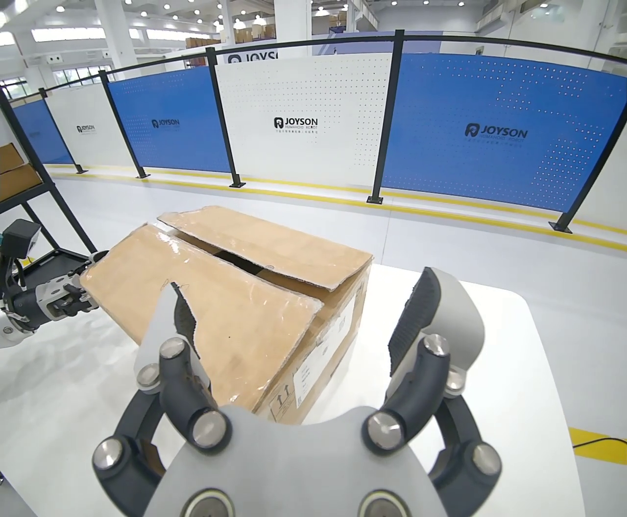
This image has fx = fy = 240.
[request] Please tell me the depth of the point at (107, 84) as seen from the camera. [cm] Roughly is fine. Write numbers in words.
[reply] two hundred twenty-eight centimetres
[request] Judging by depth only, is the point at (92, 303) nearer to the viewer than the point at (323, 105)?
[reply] yes
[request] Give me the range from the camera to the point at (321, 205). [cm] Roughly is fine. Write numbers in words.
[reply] two hundred fifteen centimetres
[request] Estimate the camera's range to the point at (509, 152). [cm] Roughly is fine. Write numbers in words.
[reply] one hundred sixty-five centimetres
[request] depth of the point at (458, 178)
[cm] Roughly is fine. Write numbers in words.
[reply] one hundred ninety centimetres
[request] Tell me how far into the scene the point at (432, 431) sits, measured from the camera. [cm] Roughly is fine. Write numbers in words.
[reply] thirty centimetres
